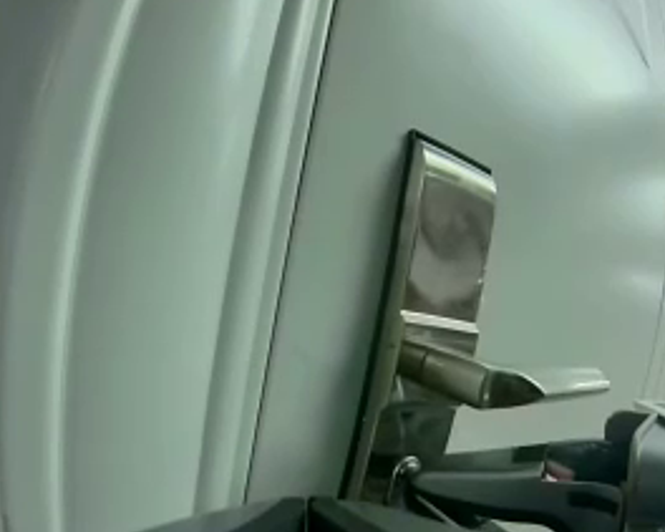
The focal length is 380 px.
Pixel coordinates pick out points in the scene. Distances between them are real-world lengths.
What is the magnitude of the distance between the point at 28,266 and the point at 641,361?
0.624m

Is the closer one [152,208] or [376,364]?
[152,208]

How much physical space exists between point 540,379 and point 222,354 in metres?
0.158

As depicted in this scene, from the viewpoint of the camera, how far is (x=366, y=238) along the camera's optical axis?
201 millimetres

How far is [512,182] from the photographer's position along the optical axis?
0.262 m

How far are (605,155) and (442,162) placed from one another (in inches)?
9.98

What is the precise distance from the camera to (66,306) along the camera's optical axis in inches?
4.29

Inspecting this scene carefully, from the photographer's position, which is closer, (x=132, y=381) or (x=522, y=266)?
(x=132, y=381)

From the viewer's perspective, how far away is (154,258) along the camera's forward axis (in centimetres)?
13.2

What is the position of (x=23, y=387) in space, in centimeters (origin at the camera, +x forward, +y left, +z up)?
(9.9, 10.3, -3.8)

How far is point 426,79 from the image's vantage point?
22.0 cm

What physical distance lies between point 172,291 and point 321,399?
0.318 ft

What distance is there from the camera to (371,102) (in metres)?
0.200

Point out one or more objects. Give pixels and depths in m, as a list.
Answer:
- lever [522, 392]: 0.174 m

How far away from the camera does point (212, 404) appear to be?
155 millimetres

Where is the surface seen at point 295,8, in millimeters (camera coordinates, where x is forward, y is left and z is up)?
(170, 16, 126)

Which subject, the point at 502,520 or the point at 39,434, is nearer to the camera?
the point at 39,434

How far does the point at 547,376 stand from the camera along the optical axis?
0.185 metres
